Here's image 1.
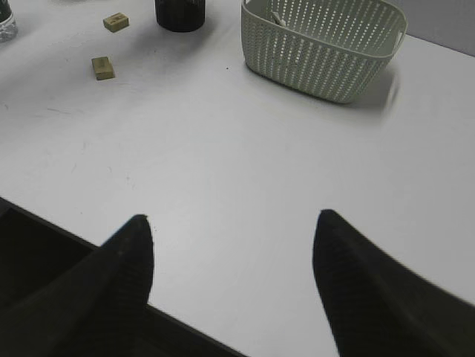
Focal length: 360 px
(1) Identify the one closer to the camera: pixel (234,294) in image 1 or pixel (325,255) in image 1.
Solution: Comparing pixel (234,294) in image 1 with pixel (325,255) in image 1, the nearer to the camera is pixel (325,255) in image 1.
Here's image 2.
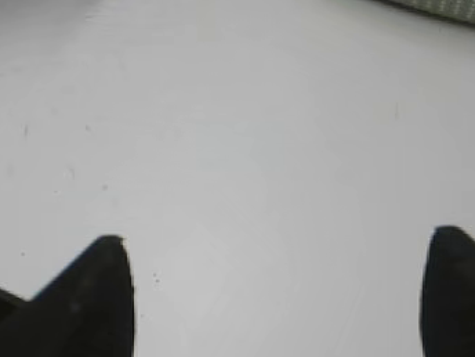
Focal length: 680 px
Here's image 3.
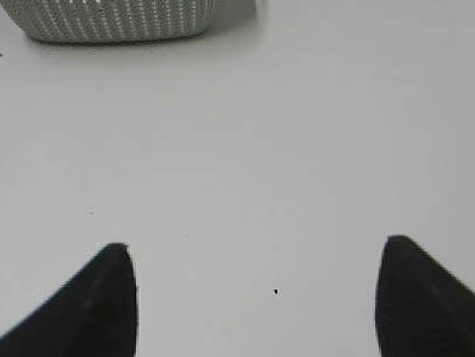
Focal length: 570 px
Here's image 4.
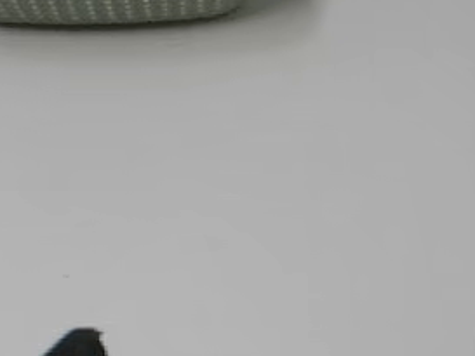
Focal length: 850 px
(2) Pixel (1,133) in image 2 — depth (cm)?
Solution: Pixel (1,133) in image 2 is at a depth of 43.6 cm.
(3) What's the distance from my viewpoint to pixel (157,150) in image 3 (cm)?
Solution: From the lens, pixel (157,150) in image 3 is about 43.2 cm away.
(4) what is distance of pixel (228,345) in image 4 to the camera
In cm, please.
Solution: Measured from the camera, pixel (228,345) in image 4 is 37.4 cm away.
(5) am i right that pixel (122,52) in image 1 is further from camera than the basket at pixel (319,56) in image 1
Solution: yep
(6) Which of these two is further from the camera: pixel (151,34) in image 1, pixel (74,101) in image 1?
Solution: Between pixel (151,34) in image 1 and pixel (74,101) in image 1, the greater distance from the camera belongs to pixel (151,34) in image 1.
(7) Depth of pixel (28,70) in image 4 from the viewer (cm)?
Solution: Looking through the camera, pixel (28,70) in image 4 is about 49.6 cm away.
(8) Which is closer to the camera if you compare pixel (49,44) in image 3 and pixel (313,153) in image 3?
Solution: Checking pixel (49,44) in image 3 against pixel (313,153) in image 3, the one with less depth is pixel (313,153) in image 3.
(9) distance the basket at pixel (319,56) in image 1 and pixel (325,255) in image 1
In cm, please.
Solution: A straight line from the basket at pixel (319,56) in image 1 to pixel (325,255) in image 1 would be 37.8 cm long.
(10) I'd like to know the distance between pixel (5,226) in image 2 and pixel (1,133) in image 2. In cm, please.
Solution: The Euclidean distance from pixel (5,226) in image 2 to pixel (1,133) in image 2 measures 7.0 cm.
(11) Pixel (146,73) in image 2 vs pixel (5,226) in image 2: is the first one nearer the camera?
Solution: nope
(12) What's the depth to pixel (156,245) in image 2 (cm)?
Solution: The camera depth at pixel (156,245) in image 2 is 38.5 cm.
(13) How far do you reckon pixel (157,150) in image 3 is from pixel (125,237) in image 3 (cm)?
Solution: A straight line from pixel (157,150) in image 3 to pixel (125,237) in image 3 would be 7.7 cm long.
